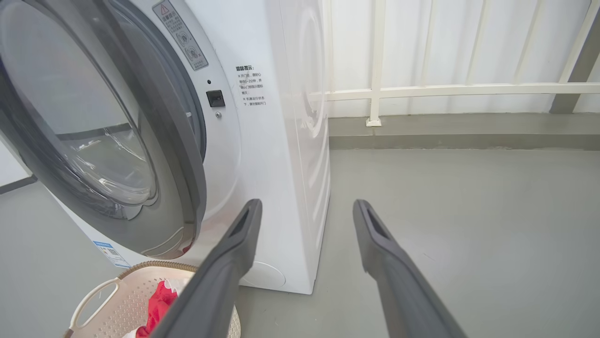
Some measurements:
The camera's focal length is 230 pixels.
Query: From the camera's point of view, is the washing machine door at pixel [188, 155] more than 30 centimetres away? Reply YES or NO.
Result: NO.
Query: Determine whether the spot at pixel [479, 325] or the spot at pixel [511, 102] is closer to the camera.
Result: spot at pixel [479, 325]
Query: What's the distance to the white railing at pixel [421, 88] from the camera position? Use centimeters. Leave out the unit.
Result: 112.6
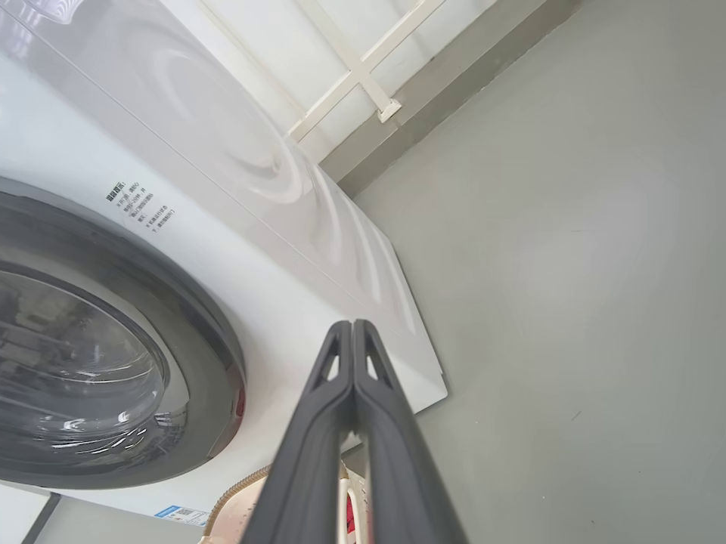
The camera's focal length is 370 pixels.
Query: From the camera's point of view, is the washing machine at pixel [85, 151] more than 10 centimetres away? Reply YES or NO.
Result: YES.
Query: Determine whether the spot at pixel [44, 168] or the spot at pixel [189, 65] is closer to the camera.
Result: spot at pixel [44, 168]
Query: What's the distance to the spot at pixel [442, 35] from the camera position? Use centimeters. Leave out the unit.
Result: 129.8
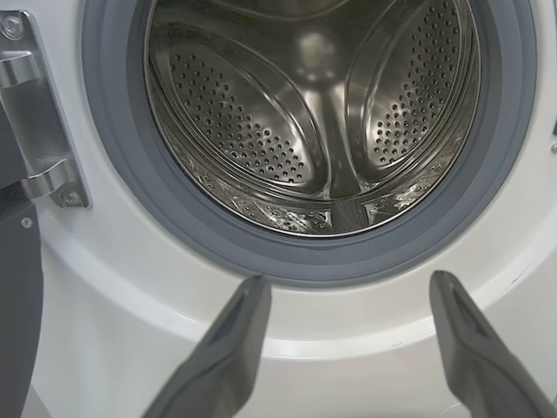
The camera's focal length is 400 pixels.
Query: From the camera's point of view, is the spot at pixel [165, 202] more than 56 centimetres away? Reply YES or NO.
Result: NO.
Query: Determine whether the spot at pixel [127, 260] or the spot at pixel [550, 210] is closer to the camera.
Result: spot at pixel [550, 210]
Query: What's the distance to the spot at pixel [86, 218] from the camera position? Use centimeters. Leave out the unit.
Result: 37.3
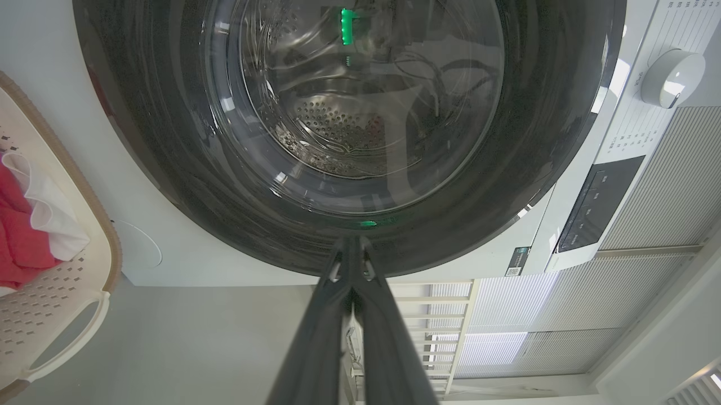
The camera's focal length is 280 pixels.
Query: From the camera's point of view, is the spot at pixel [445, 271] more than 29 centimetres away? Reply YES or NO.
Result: YES.
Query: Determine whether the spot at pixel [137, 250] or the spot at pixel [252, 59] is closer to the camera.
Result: spot at pixel [252, 59]
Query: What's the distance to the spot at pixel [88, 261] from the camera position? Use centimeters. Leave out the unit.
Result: 35.0
